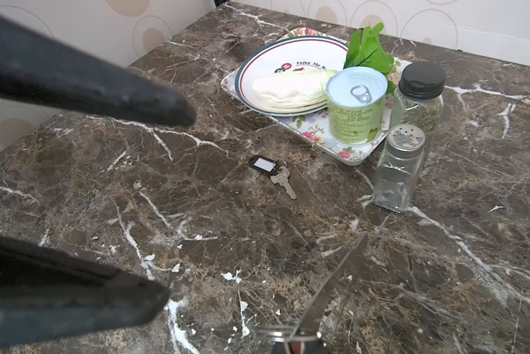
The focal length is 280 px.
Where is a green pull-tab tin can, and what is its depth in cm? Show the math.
Pixel: (354, 116)
Edge pixels: (327, 102), (383, 109)
Size in pixels = sqrt((383 - 327)^2 + (109 - 102)^2) = 56 px
Physical size: about 6.9 cm
Depth = focal length * physical size / size in pixels = 280 * 6.9 / 56 = 34.5 cm
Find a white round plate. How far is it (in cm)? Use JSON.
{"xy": [266, 65], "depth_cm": 49.8}
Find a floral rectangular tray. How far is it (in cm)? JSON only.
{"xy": [352, 156], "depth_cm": 37.0}
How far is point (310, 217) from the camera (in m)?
0.33
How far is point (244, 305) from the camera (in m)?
0.28
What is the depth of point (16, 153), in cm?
48.0
